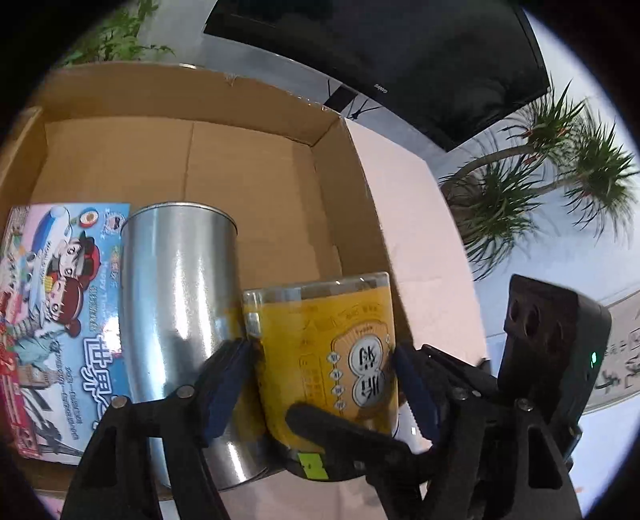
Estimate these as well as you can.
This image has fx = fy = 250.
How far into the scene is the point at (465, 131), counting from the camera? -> 31 in
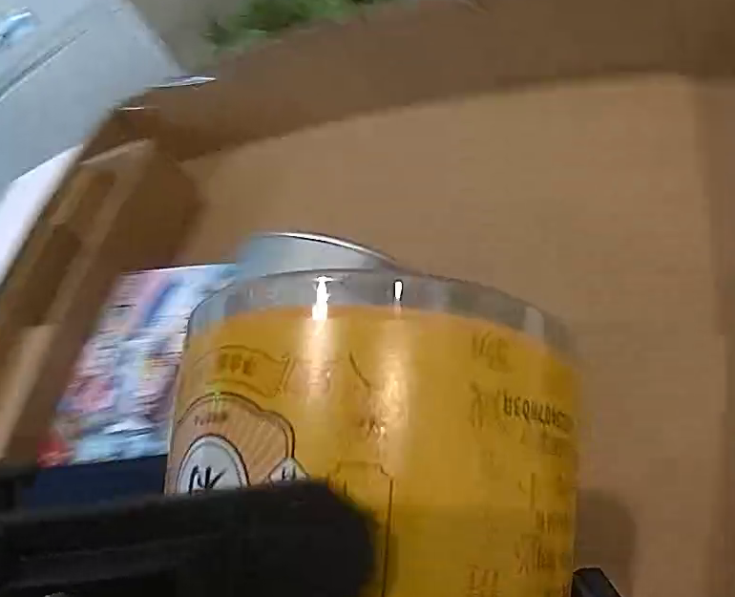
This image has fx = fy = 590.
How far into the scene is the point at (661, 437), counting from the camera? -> 7 in
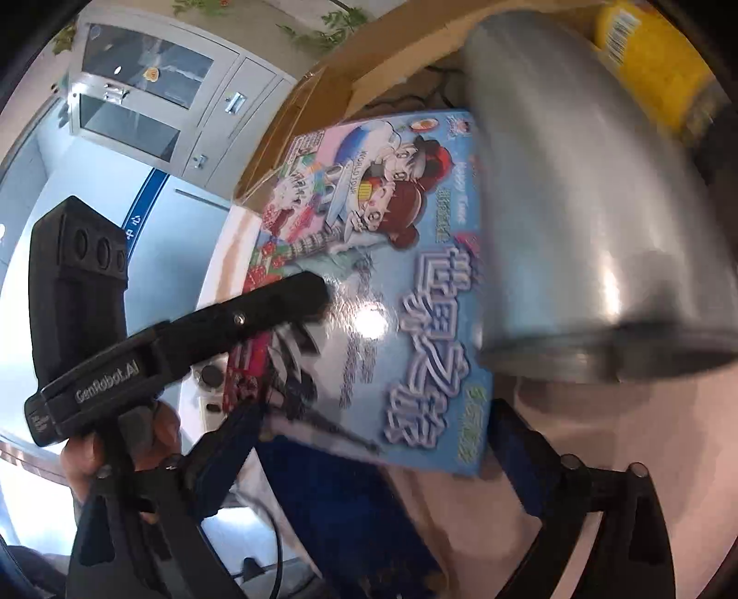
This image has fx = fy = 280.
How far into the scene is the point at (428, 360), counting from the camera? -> 4 in
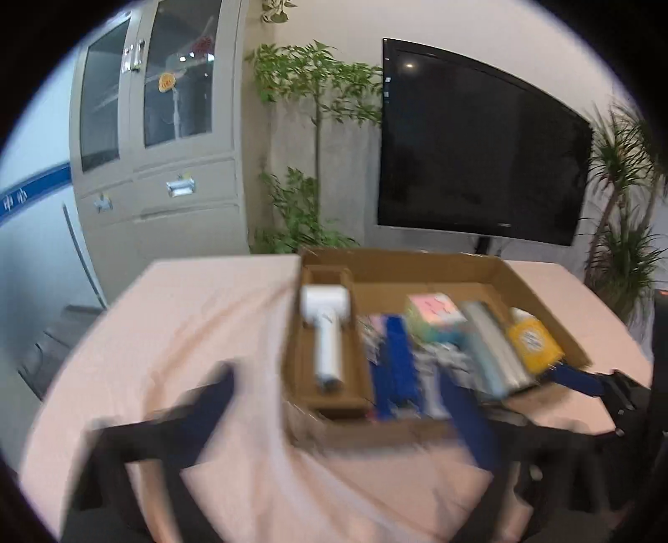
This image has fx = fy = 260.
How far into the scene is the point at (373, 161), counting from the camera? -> 40 in
